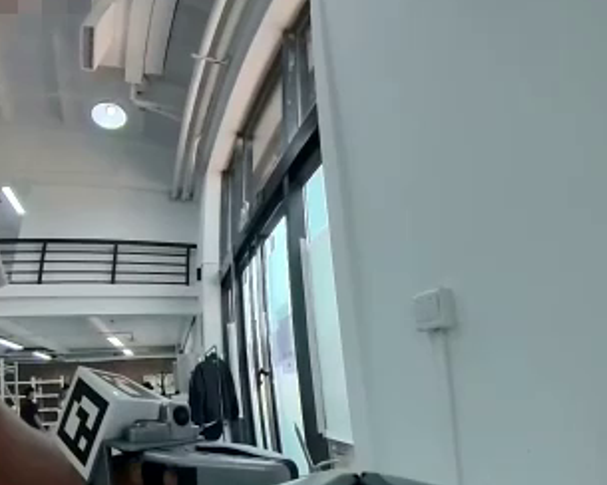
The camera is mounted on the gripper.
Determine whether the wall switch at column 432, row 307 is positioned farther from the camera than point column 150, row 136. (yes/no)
no
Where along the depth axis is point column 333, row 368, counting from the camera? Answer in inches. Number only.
59.3
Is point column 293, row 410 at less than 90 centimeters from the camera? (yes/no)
no
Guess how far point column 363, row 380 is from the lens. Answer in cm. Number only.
74.0
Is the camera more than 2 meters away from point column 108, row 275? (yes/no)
yes
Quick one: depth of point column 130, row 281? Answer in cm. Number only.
490.6
